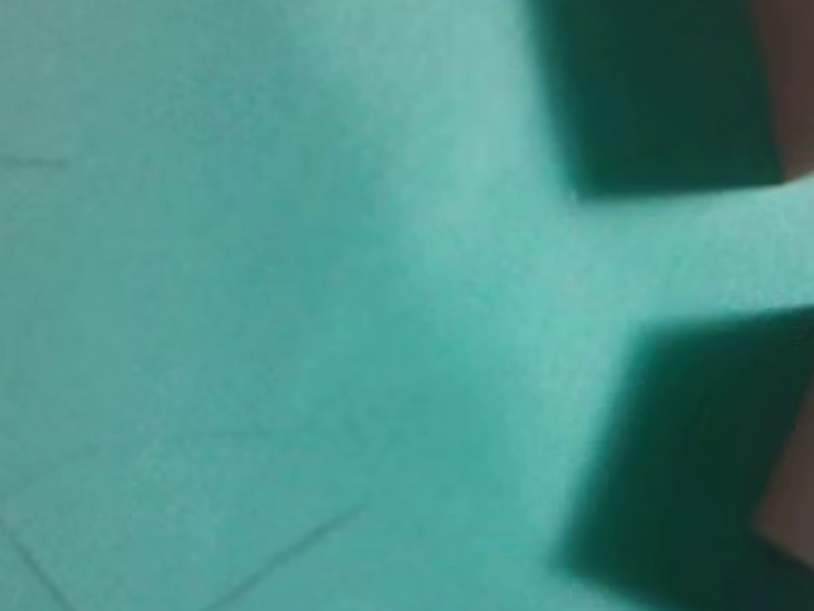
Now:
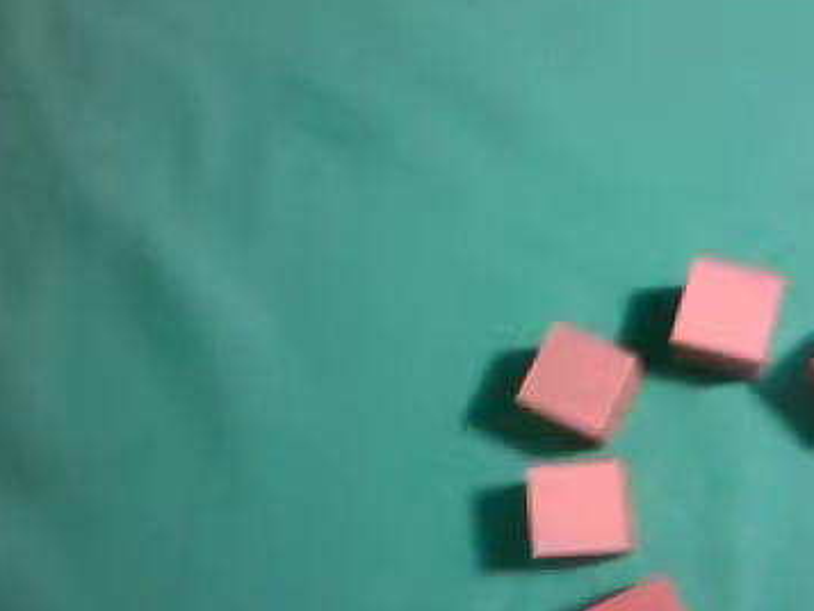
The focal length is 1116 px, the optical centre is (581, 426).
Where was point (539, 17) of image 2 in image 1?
out of view
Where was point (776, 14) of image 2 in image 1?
out of view
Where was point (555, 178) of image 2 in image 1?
out of view
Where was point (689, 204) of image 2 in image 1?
out of view
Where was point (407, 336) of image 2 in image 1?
out of view
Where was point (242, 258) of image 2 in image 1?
out of view
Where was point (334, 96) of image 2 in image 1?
out of view
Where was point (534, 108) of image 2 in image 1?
out of view
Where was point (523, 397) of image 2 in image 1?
out of view
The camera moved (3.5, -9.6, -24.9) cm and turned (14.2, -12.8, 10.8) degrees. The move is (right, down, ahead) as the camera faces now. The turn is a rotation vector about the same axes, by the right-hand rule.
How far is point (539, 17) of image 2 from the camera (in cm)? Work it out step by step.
Match in image 1: out of view, so can't triangulate
Estimated depth ≈ 43.2 cm
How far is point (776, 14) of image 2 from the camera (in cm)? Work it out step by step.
Match in image 1: out of view, so can't triangulate
Estimated depth ≈ 41.8 cm
